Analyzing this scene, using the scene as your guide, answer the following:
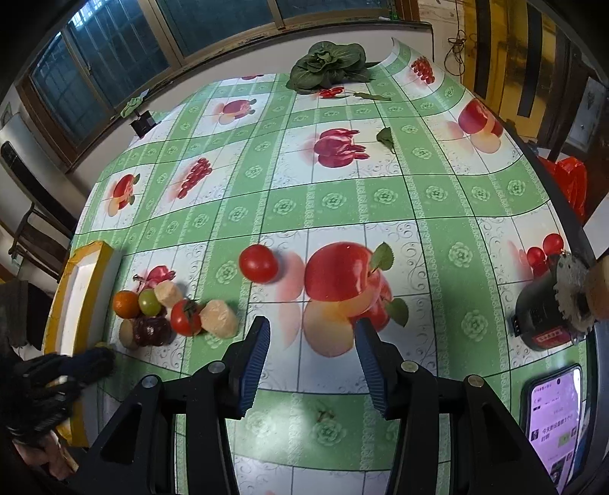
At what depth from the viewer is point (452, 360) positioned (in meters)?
0.128

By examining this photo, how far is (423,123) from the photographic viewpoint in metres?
0.255

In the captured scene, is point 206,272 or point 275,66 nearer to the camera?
point 206,272

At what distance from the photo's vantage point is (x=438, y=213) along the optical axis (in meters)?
0.184

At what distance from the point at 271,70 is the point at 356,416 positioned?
4.446 ft

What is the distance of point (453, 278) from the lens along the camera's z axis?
15.5 cm

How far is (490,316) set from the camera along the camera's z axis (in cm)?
13.3

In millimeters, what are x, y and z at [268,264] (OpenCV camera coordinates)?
(-32, 2, 174)

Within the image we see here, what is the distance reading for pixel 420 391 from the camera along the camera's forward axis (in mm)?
62

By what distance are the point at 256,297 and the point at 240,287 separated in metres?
0.019

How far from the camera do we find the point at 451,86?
0.228 metres

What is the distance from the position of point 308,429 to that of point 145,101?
1.605 meters

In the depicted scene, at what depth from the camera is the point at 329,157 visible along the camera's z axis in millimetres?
250

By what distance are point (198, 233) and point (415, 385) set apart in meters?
0.248

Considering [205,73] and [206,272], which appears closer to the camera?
[206,272]

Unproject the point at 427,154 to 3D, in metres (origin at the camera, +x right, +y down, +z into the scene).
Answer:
(0.133, -0.123, 0.223)

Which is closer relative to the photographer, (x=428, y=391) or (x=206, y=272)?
(x=428, y=391)
